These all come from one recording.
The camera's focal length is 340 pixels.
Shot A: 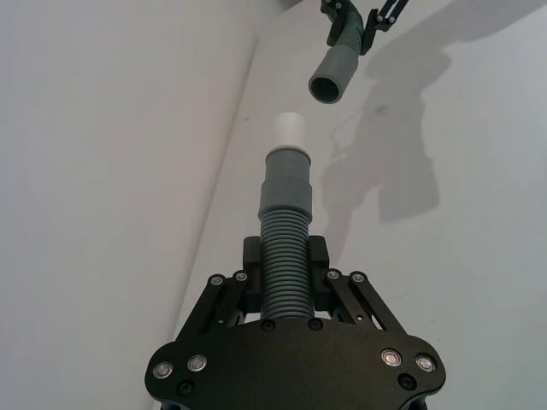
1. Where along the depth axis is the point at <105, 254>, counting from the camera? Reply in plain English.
The point at <105, 254> sits about 379 millimeters away.
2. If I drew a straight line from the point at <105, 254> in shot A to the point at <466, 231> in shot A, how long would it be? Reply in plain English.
It comes to 369 millimeters.
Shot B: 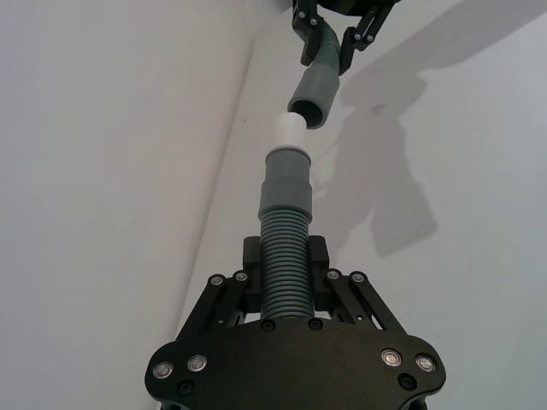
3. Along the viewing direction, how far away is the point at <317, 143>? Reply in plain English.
The camera is 456 millimeters from the point at <317, 143>.
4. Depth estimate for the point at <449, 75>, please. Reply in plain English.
400 millimeters or so.
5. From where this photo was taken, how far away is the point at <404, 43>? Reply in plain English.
485 millimeters, roughly.
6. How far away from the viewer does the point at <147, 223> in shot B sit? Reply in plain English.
Roughly 444 millimeters from the viewpoint.
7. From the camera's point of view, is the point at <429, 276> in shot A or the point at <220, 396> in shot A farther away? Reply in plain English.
The point at <429, 276> in shot A sits farther back.
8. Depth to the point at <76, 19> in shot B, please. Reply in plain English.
399 millimeters or so.
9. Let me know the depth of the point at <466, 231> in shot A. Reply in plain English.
The camera is 285 millimeters from the point at <466, 231> in shot A.
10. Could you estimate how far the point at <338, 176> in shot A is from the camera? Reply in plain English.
I'd estimate 398 millimeters.
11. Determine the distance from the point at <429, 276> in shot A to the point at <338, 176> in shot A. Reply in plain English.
It's about 163 millimeters.
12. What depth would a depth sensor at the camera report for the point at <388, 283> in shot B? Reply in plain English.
About 290 millimeters.
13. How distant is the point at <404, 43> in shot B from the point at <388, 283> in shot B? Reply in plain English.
I'd say 372 millimeters.
